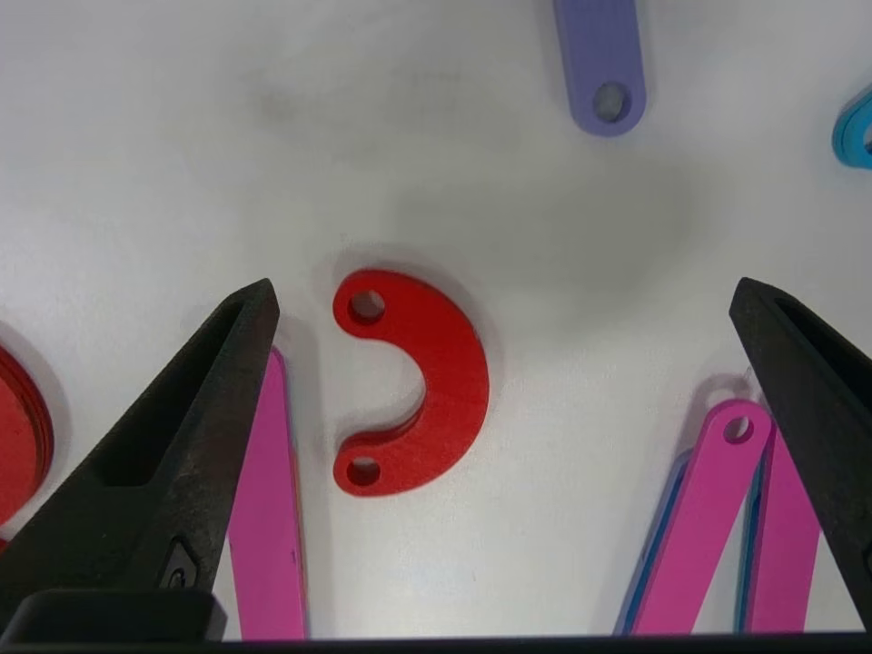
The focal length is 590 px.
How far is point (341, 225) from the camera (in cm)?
15.7
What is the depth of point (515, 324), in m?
0.170
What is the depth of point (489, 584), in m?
0.198
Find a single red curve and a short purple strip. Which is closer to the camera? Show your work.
Single red curve: at (458, 381), depth: about 16.8 cm
Short purple strip: at (599, 64), depth: about 14.3 cm
Depths: 14.3 < 16.8
Closer to the camera: short purple strip
